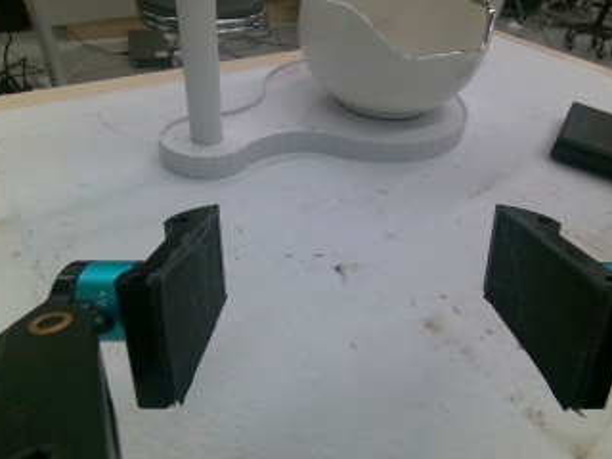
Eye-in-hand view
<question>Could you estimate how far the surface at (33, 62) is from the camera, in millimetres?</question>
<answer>It's about 1863 millimetres away.</answer>
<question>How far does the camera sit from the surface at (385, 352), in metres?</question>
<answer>0.174 metres.</answer>
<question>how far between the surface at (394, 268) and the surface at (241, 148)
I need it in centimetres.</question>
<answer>Somewhere around 12.3 centimetres.</answer>
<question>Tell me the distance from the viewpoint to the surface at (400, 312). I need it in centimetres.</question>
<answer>I'd say 19.1 centimetres.</answer>
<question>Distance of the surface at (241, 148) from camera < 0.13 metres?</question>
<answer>no</answer>
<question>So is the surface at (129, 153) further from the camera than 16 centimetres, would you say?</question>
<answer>yes</answer>
